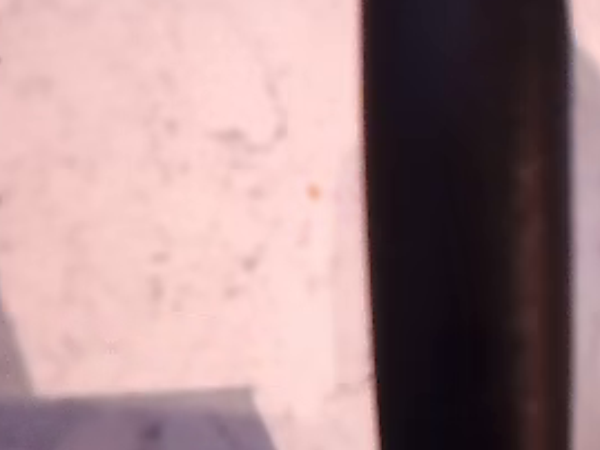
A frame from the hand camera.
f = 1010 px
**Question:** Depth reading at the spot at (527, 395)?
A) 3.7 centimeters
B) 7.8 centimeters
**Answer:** B

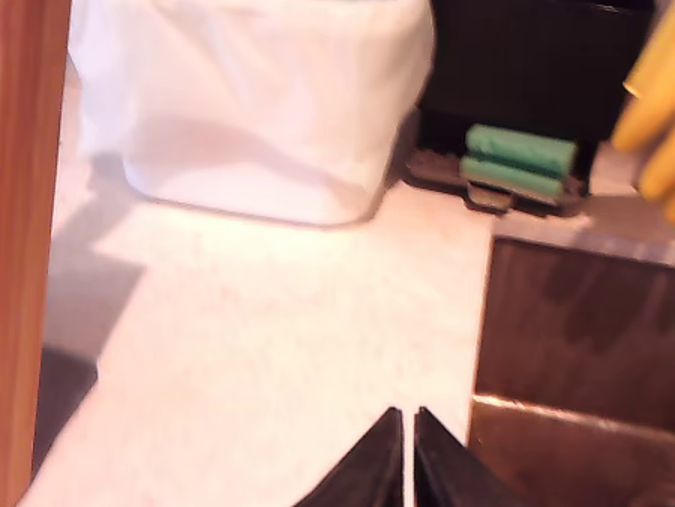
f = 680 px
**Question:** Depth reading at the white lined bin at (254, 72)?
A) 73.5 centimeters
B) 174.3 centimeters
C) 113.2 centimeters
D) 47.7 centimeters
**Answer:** D

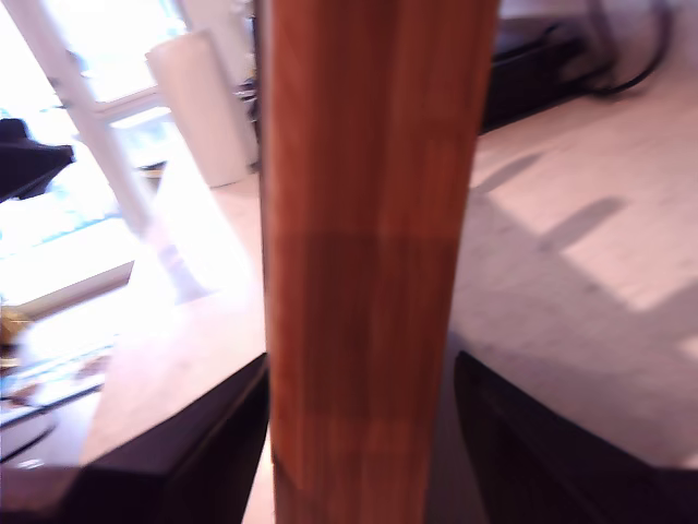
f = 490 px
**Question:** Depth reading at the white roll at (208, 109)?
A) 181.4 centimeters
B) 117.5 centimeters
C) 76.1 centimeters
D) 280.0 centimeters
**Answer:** C

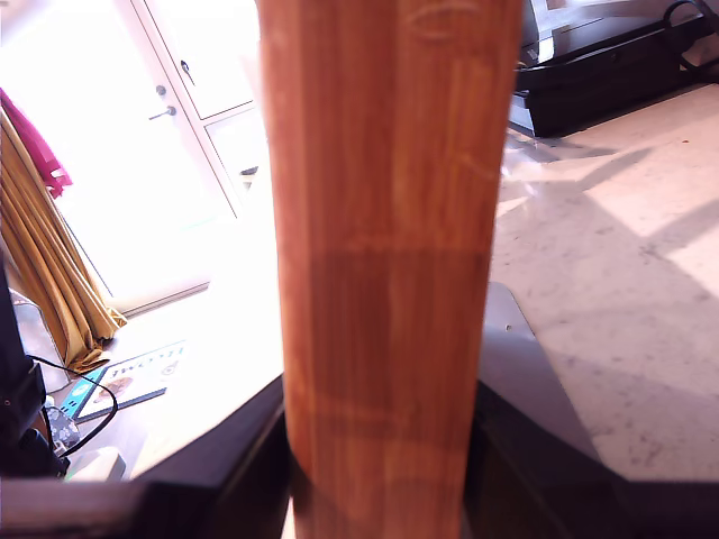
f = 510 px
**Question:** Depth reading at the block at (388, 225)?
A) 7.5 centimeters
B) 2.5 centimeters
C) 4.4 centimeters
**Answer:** A

